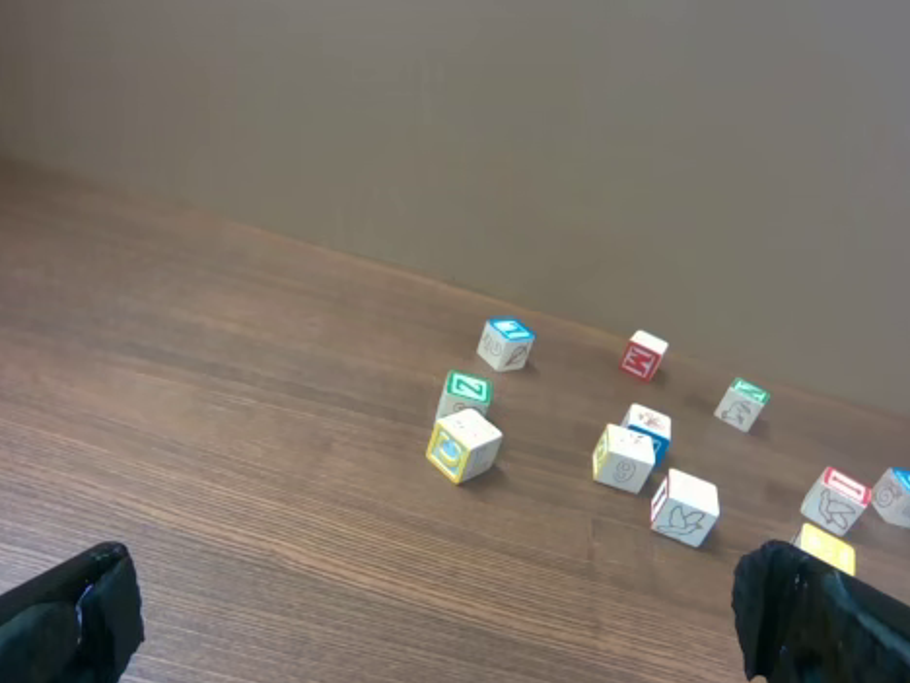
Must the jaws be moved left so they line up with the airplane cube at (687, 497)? no
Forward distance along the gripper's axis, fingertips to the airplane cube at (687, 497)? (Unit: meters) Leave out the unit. 0.228
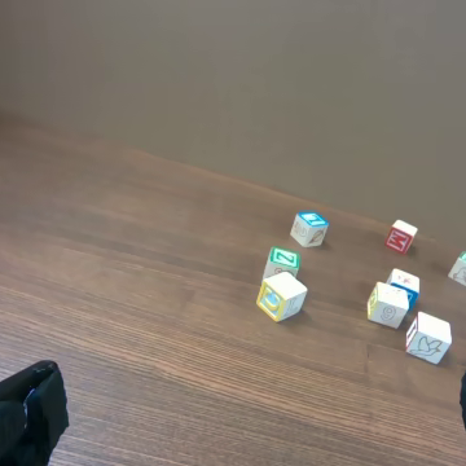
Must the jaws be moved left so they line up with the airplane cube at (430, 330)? no
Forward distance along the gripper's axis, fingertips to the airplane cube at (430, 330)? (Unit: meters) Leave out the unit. 0.229
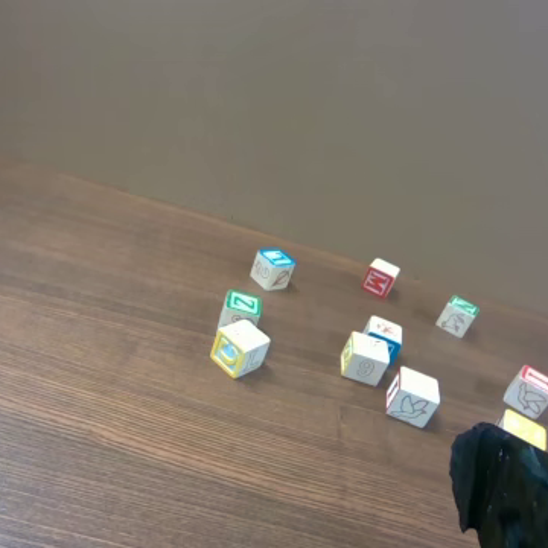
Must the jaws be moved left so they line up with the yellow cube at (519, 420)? no
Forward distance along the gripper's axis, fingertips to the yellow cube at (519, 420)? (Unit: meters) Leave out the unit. 0.217
